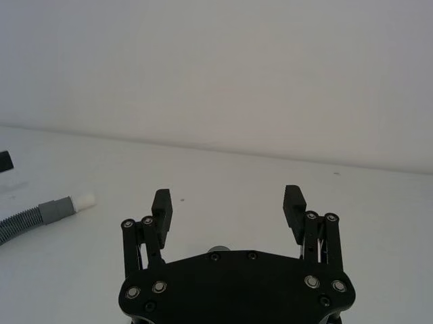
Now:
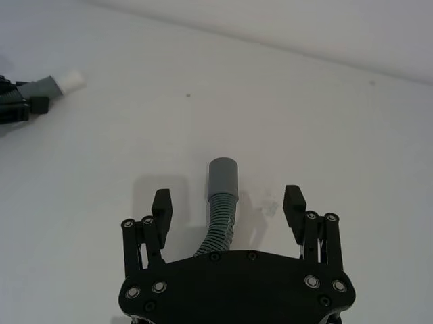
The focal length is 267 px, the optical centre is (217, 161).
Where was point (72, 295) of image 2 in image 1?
out of view
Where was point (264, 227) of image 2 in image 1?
hidden
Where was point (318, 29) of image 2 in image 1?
[278, 134]
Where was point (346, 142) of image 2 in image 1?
hidden
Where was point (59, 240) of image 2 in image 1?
out of view
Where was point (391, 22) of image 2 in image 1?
[332, 124]
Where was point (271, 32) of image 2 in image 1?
[242, 140]
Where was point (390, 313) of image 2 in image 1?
out of view
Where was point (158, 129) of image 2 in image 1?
hidden
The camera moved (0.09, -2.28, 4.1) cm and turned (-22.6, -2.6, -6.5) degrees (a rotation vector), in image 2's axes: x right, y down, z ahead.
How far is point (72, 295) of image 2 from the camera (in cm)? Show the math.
Same point in image 1: out of view, so can't triangulate
Depth ≈ 18.4 cm
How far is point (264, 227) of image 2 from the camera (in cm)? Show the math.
Same point in image 1: hidden, so can't triangulate
Depth ≈ 22.8 cm
